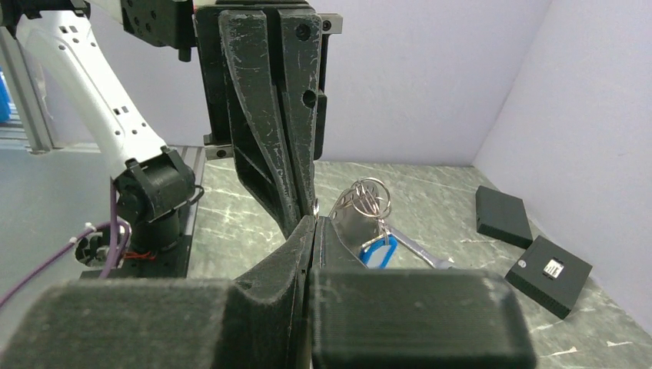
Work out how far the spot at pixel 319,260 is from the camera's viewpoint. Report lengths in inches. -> Somewhere near 3.6 in.
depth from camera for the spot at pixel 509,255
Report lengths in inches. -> About 24.7 in from the camera.
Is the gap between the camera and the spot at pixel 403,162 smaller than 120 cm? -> Yes
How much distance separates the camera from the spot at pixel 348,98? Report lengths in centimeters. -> It's about 74.5 cm away.
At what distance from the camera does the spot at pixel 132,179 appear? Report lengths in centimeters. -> Roughly 39.2 cm.
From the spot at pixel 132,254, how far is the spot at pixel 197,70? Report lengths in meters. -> I'd say 0.375 m.
